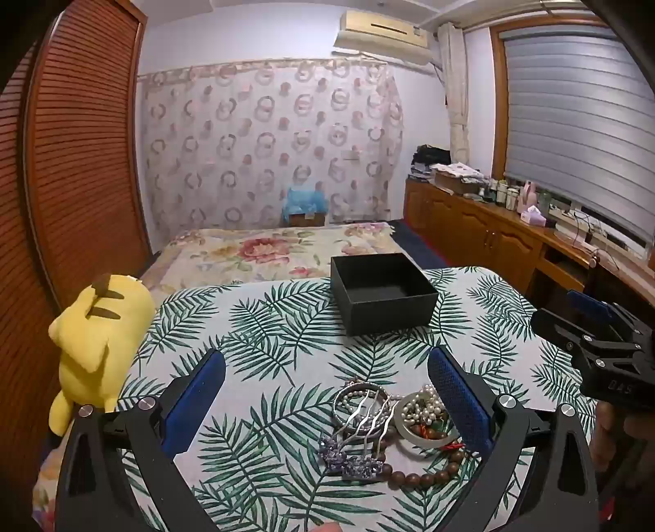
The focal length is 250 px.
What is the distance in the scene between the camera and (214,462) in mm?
171

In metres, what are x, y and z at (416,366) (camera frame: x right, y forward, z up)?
(0.110, 0.284, -0.109)

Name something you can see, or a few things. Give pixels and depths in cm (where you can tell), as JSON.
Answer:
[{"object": "jade bangle", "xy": [426, 434]}, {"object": "yellow plush toy", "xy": [98, 336]}, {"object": "leaf-print table", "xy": [262, 327], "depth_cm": 34.2}]

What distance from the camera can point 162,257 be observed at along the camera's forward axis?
1091mm

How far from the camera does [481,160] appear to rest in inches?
66.43

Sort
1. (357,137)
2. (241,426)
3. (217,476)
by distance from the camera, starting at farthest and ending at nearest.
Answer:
(357,137)
(241,426)
(217,476)

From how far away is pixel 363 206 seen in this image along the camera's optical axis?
7.381 feet

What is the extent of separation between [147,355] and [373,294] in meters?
0.363

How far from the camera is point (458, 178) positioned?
1.542 m

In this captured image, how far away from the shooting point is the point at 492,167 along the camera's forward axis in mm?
1591

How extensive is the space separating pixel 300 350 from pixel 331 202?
204.8cm

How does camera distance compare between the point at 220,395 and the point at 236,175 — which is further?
the point at 236,175

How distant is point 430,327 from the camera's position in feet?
1.133

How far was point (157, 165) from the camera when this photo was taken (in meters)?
1.649

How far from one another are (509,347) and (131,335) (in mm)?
787

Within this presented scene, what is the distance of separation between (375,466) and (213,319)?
0.297 m

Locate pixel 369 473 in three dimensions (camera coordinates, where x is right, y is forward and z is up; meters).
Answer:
(0.036, 0.165, -0.165)
